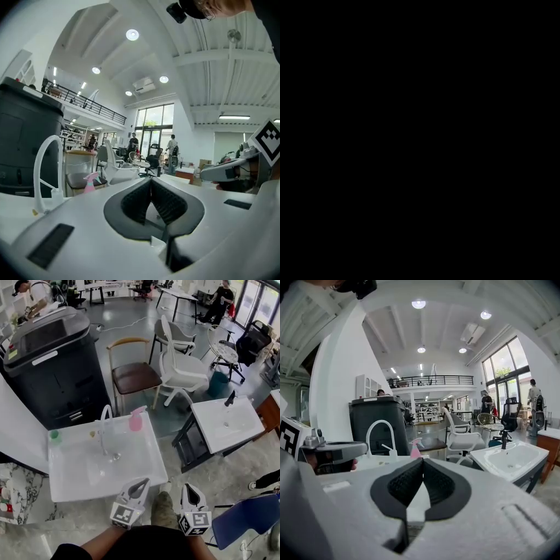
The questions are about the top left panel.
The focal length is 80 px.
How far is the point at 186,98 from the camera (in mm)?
2008

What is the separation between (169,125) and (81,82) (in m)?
6.387

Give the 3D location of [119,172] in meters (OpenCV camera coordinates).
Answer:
(-0.242, 0.387, 0.946)

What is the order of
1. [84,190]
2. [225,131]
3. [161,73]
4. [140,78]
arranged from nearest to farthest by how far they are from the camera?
[84,190]
[225,131]
[161,73]
[140,78]

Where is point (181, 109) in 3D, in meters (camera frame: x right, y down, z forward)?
(2.606, -1.929, 4.595)

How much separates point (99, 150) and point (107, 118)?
5051mm

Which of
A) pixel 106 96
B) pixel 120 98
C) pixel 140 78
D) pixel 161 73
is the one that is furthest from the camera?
pixel 120 98

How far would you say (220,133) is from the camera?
125.92 inches

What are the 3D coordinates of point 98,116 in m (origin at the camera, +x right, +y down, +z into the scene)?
(-2.900, -1.637, 5.405)

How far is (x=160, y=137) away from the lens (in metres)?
5.460

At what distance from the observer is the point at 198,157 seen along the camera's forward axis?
144.70 inches

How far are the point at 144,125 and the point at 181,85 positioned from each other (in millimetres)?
4927

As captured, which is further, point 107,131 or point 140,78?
point 107,131

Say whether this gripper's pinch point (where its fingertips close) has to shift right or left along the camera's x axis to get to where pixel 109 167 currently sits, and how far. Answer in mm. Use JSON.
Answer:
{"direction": "left", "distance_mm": 432}

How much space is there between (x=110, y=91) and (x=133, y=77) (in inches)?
79.34

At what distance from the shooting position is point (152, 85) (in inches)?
187.66

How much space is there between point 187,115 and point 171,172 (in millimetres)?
2508

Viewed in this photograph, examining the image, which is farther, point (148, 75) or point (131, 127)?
point (131, 127)

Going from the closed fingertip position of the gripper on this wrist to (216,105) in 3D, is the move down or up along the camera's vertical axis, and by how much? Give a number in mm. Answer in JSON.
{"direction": "up", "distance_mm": 1215}

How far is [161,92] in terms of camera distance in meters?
5.096

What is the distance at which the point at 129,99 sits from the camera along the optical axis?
7.148 m

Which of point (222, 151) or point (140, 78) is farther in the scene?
point (140, 78)

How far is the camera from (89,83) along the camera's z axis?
439.5 cm

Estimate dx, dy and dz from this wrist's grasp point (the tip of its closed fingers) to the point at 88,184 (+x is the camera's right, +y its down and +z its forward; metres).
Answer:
(-0.283, 0.173, 0.252)

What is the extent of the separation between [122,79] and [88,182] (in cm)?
658.7

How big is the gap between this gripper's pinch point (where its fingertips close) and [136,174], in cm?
99.8

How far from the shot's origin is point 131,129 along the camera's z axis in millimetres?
6736
